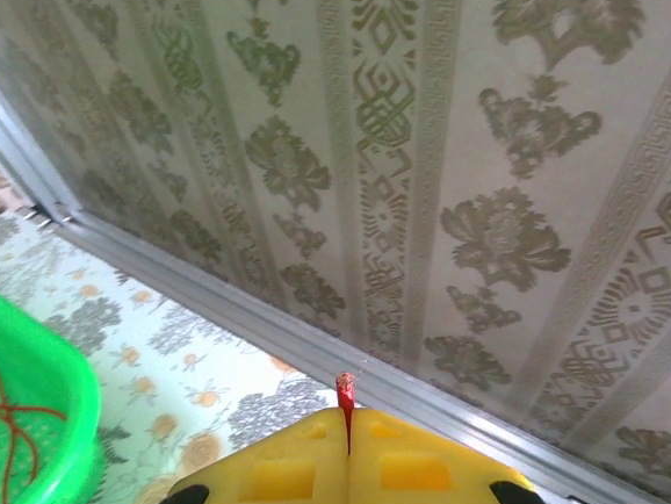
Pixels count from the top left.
I'm wondering how far the spot at pixel x=107, y=337 is from the spot at pixel x=165, y=451.
A. 27 millimetres
B. 279 millimetres
C. 59 millimetres
D. 128 millimetres
Answer: D
What's the distance to the spot at pixel x=370, y=249 from the camera position?
A. 122 millimetres
B. 77 millimetres
C. 304 millimetres
D. 193 millimetres
Answer: C
the spot at pixel x=228, y=431 or the spot at pixel x=398, y=149 nearer to camera
A. the spot at pixel x=398, y=149
B. the spot at pixel x=228, y=431
Answer: A
What's the length of the vector from the spot at pixel x=268, y=85 to the spot at pixel x=398, y=149?
A. 39 millimetres
B. 81 millimetres
Answer: B
So which is further, the spot at pixel x=107, y=337 or the spot at pixel x=268, y=85?
A. the spot at pixel x=107, y=337
B. the spot at pixel x=268, y=85
Answer: A
how far away is the spot at pixel x=174, y=45 from the camera in this shot
A. 170 millimetres
B. 271 millimetres
C. 107 millimetres
Answer: B
I want to know how far the spot at pixel x=174, y=45 is from the spot at pixel x=228, y=431.
A. 140 millimetres
B. 73 millimetres
C. 38 millimetres
D. 269 millimetres
Answer: D
Can you tell how far the spot at pixel x=165, y=451 is from the camera?
A. 506 millimetres
B. 336 millimetres
Answer: B
